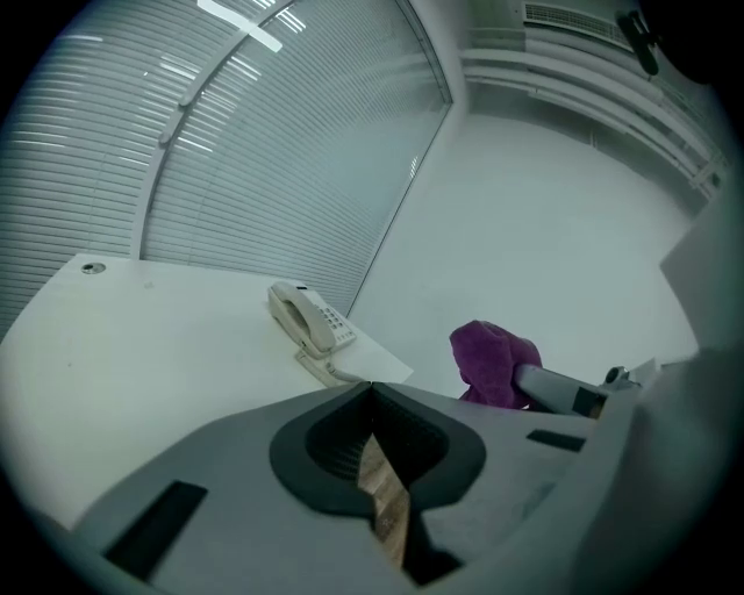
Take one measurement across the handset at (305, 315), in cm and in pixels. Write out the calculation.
Actual size ≈ 8.7 cm
Opposite edges: (287, 331), (317, 306)
Apparent size = √((317 - 287)² + (331 - 306)²) = 39 px
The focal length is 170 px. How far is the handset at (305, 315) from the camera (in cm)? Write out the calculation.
Distance from the camera = focal length × actual size / apparent size = 170 × 8.7 / 39 = 37.9 cm
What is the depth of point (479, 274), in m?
0.934
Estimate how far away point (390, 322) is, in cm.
116.9
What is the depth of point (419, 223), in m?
1.056
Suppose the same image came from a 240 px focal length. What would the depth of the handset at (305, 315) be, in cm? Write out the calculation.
Distance from the camera = focal length × actual size / apparent size = 240 × 8.7 / 39 = 53.5 cm
